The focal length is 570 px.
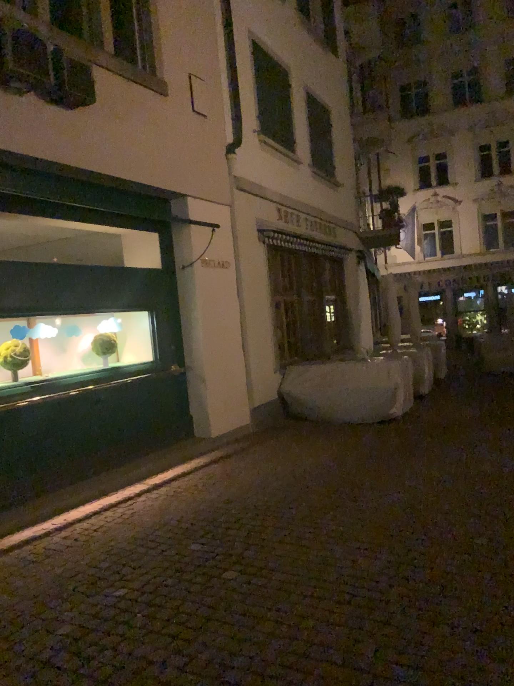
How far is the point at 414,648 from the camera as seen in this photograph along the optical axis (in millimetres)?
2734

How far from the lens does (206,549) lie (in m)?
4.02

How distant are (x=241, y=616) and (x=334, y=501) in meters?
2.01

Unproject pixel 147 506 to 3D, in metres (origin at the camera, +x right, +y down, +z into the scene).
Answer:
(-0.94, 1.48, 4.97)

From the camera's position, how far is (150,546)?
412 cm

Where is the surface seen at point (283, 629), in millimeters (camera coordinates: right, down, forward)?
(144, 1510, 2939)

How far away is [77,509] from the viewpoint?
4906 mm

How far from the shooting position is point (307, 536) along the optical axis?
4180mm

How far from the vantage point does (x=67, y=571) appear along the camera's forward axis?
12.4 feet

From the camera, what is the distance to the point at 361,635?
9.37 ft

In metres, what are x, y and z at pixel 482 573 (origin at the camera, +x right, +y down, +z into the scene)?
(1.37, 1.45, 3.48)

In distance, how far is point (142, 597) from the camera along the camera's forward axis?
3.37 metres

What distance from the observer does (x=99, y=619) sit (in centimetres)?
316

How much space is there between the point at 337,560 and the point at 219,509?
1.40 m
